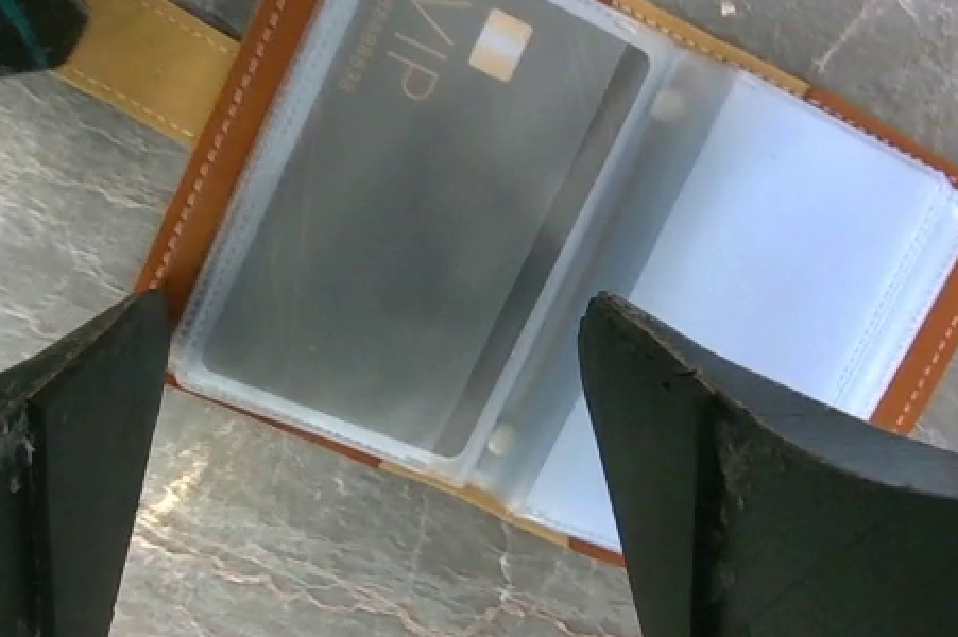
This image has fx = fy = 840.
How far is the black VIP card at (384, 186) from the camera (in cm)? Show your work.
Actual size: about 5.6 cm
Edge pixels: (295, 142), (551, 268)
Size in pixels = sqrt((551 - 295)^2 + (268 - 142)^2) = 285 px
Distance = focal length * actual size / size in pixels = 840 * 5.6 / 285 = 16.5 cm
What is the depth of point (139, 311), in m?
0.14
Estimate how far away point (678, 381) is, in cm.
10.2
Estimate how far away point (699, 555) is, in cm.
9.5
